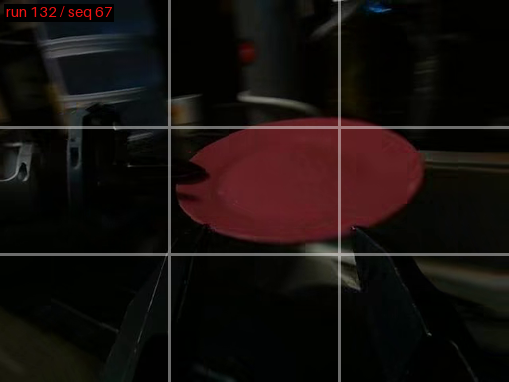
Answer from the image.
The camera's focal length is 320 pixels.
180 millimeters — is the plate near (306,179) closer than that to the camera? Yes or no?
no
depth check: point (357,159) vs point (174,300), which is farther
The farther one is point (357,159).
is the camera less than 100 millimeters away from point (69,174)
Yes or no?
no
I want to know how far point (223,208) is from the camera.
Point (223,208) sits about 280 millimeters away.
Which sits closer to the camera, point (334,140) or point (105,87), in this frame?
Point (334,140) is nearer.
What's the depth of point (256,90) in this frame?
Roughly 593 millimeters from the viewpoint.
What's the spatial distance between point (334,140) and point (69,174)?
That's roughly 247 millimeters.
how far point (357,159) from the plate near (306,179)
About 53 millimeters, straight-line.
